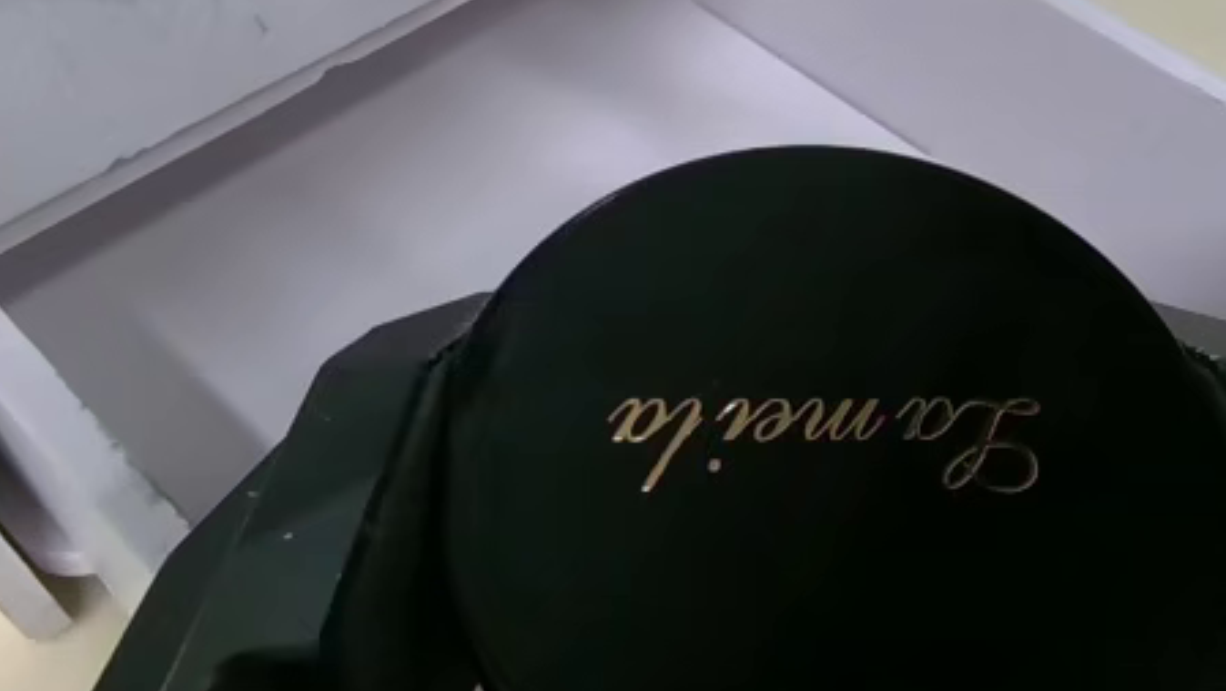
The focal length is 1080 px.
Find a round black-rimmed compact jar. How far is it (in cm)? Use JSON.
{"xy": [839, 512], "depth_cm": 6.8}
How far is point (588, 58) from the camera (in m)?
0.20
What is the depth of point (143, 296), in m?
0.15
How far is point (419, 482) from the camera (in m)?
0.07
